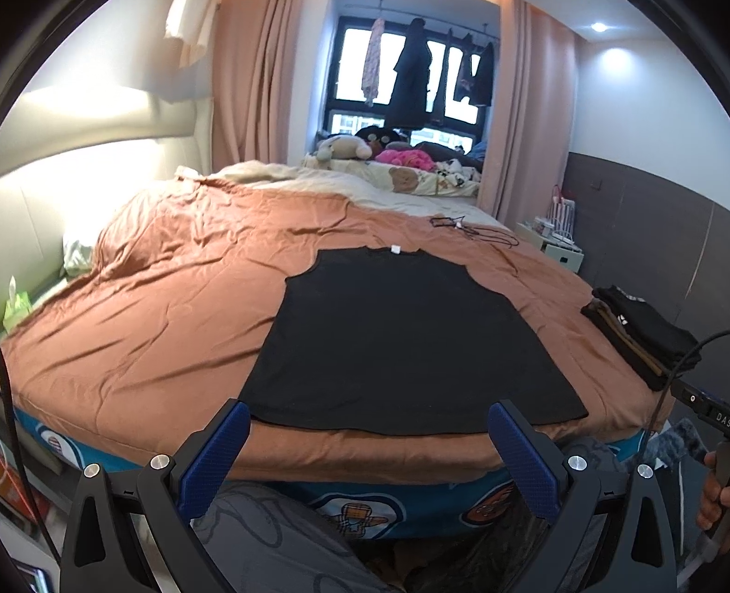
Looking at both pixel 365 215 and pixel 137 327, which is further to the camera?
pixel 365 215

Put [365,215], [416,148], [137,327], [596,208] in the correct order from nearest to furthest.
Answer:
[137,327]
[365,215]
[596,208]
[416,148]

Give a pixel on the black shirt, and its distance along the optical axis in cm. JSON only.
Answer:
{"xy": [407, 338], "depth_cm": 44.7}

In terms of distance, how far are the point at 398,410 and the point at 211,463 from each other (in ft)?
0.898

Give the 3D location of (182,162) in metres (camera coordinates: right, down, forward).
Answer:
(-1.033, -0.789, 1.257)

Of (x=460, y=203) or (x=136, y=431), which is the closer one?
(x=136, y=431)

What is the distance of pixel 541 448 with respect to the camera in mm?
67

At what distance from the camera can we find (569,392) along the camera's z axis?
1.155ft

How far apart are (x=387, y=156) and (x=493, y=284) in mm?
1581

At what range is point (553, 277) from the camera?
84.7 cm

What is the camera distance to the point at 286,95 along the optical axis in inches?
56.99

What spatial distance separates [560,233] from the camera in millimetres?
1662

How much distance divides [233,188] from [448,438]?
1181 millimetres

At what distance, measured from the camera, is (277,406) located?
0.971 ft

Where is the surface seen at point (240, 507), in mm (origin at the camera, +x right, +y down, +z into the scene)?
(-126, 206, 206)

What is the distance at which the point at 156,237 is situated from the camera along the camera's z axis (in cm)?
61.4

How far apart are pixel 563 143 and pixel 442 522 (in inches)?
96.87

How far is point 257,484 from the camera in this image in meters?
0.254
